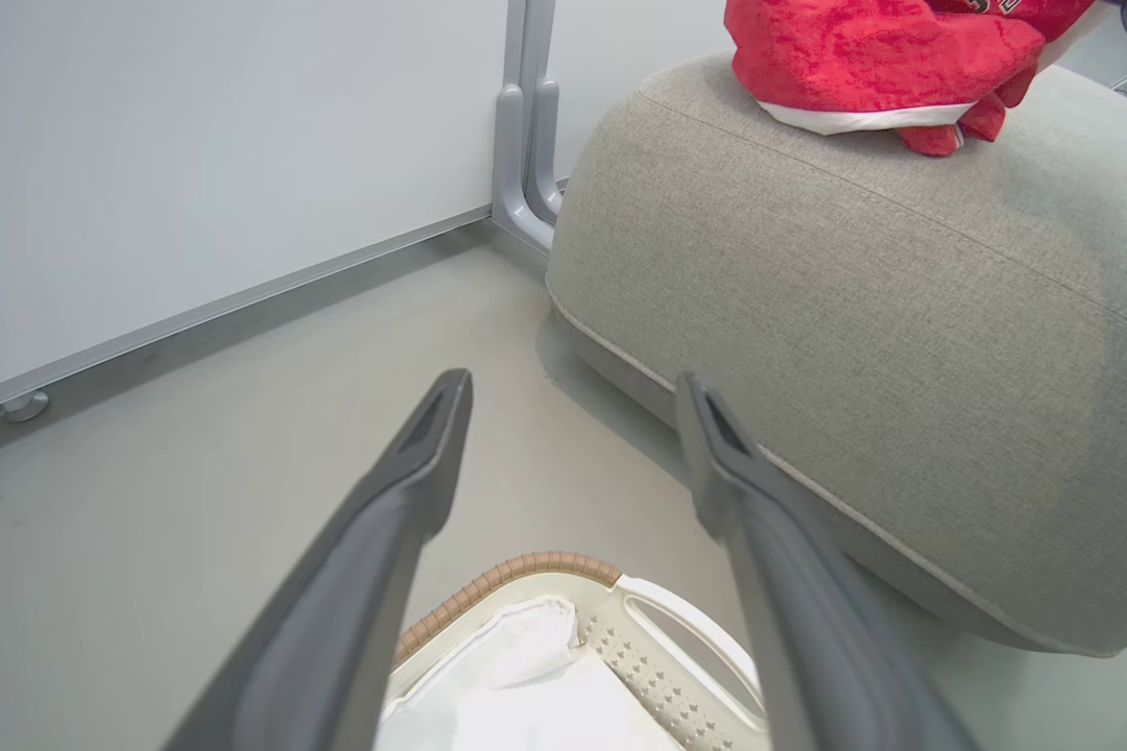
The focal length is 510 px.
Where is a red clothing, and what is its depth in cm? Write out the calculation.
Pixel: (872, 53)
Endpoints: (738, 78), (1033, 78)
Size in pixels = 1033 - 738 = 295 px
Physical size ≈ 18.2 cm
Distance = focal length · physical size / size in pixels = 510 · 18.2 / 295 = 31.5 cm
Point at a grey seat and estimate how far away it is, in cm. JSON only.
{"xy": [882, 343], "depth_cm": 32.8}
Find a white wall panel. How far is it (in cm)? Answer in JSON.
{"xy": [151, 156], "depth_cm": 38.9}
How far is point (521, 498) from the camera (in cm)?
48.6
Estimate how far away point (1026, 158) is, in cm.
33.2
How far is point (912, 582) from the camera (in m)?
0.41
